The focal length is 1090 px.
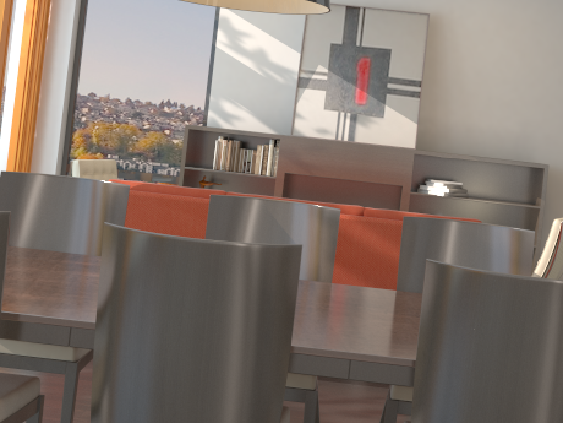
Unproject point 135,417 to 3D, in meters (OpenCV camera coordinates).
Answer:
(-0.33, 0.47, 2.59)

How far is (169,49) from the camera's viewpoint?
10.9 m

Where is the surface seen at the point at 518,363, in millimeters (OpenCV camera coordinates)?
(531, 339, 2445)

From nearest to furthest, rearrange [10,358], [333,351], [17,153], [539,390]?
[539,390] → [333,351] → [10,358] → [17,153]

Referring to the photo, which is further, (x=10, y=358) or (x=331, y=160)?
(x=331, y=160)

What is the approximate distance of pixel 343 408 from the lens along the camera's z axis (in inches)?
198

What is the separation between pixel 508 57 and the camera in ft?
34.5

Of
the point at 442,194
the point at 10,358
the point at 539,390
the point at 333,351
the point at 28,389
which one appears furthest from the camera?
the point at 442,194

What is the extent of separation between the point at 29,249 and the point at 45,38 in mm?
7182

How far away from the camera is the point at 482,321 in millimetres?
2452

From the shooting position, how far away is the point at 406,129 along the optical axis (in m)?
10.3

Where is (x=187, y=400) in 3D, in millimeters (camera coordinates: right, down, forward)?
(-211, 426, 2550)

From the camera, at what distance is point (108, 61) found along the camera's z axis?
35.9 ft

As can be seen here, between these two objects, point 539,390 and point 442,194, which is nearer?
point 539,390

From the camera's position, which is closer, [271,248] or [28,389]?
[271,248]

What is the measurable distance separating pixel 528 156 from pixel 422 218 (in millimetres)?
6903

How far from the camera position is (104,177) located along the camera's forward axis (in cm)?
856

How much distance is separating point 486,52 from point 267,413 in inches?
331

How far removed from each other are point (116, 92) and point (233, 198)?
7.19 m

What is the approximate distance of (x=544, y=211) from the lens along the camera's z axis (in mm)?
9905

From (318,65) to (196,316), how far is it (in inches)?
320

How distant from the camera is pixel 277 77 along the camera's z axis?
10716 mm

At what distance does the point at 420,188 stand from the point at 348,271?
168 inches
